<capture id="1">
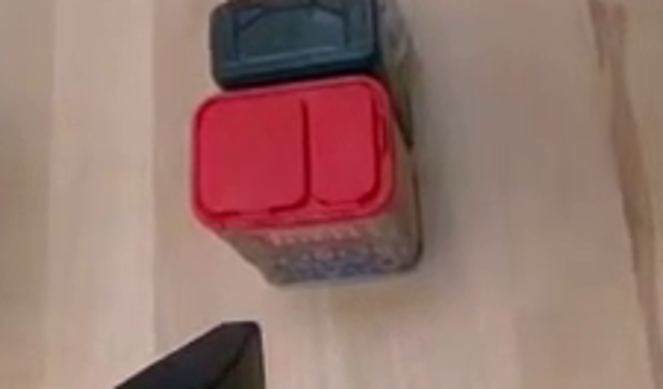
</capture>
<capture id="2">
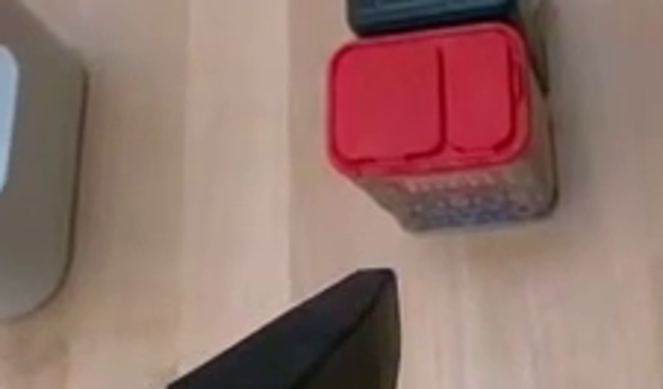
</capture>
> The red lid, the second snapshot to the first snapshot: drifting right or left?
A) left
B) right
A) left
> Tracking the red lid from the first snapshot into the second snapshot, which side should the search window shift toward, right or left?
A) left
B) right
B) right
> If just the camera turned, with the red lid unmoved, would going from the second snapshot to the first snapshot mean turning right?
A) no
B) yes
B) yes
